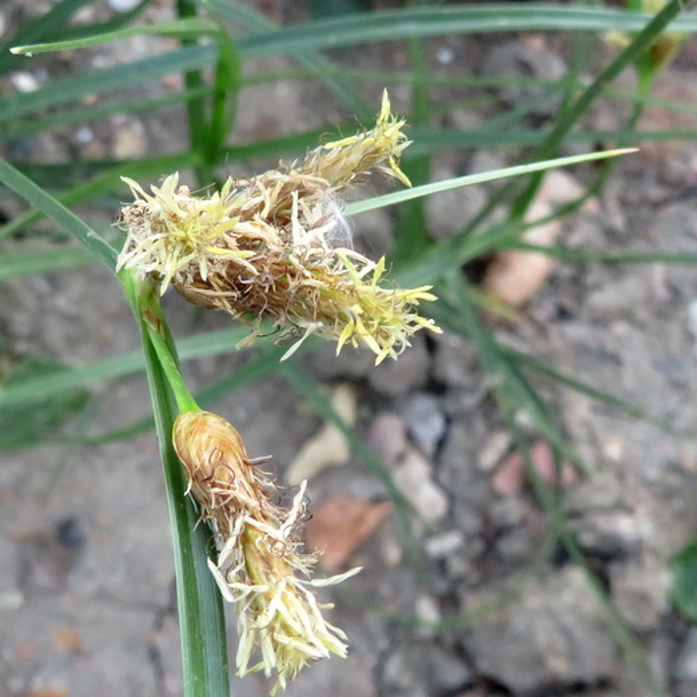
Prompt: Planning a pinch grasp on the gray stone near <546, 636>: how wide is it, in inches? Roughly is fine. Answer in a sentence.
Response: The real-world width of the gray stone near <546, 636> is close to 1 inch.

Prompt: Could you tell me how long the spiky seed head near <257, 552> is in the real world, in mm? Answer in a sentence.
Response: The length of the spiky seed head near <257, 552> is about 21 millimetres.

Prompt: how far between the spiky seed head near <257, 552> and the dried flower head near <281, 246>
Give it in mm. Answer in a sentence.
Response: The straight-line distance between the spiky seed head near <257, 552> and the dried flower head near <281, 246> is 24 millimetres.

